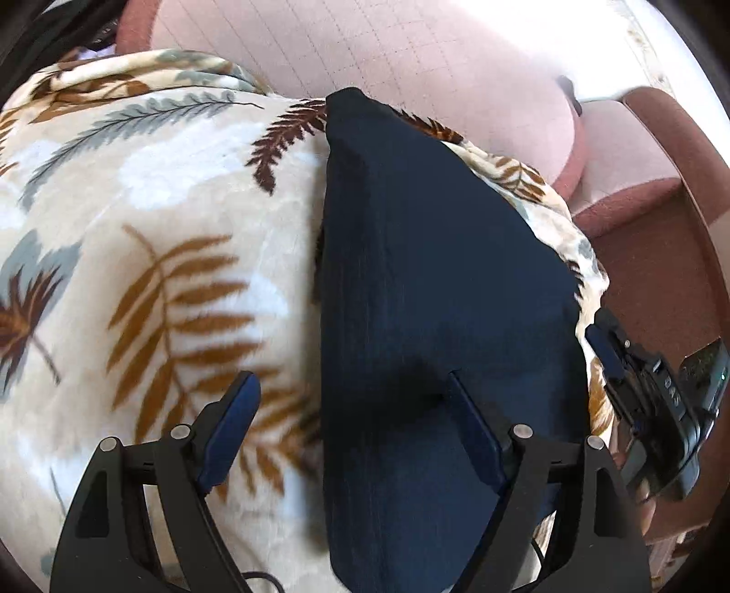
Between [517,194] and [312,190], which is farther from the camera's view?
[517,194]

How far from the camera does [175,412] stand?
0.12m

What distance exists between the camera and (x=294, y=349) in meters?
0.16

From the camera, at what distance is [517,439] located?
0.07m

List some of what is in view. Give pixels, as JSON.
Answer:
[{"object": "pink cushion", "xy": [410, 50]}, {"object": "navy garment", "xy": [438, 283]}]

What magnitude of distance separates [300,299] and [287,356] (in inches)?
1.41

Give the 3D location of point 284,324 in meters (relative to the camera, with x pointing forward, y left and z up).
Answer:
(0.160, 0.042, -0.014)

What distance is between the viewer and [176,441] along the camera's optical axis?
65mm

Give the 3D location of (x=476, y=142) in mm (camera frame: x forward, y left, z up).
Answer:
(297, -156, 205)

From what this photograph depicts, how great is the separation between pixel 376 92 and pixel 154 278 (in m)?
0.29

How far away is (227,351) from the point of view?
0.465 ft

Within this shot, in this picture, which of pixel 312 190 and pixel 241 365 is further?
pixel 312 190

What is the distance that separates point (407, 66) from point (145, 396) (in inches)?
14.86

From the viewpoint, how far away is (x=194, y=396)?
12.5 cm

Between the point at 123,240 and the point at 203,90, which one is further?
the point at 203,90

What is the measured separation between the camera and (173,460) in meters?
0.06

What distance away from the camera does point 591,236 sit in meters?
0.40
